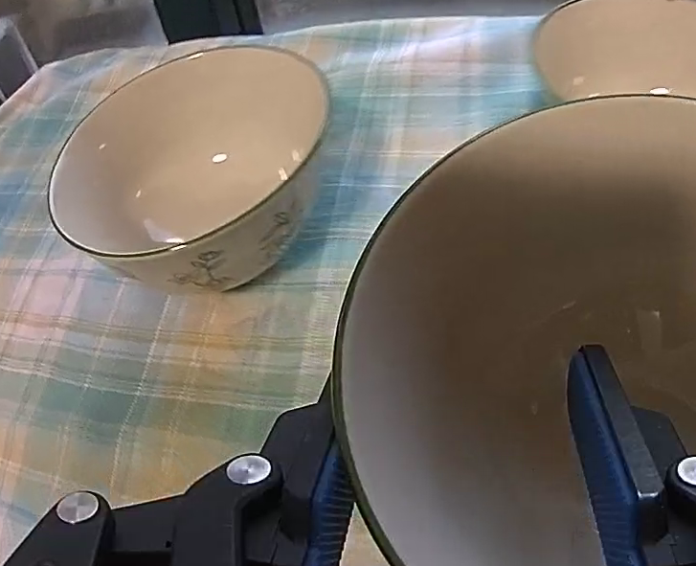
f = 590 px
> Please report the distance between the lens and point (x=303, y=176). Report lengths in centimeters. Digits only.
20.3
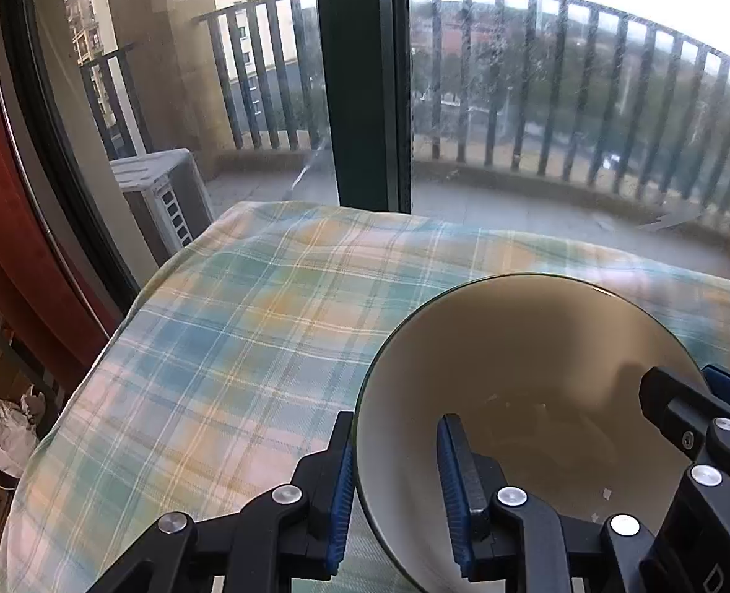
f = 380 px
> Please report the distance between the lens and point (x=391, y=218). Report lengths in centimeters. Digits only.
31.5
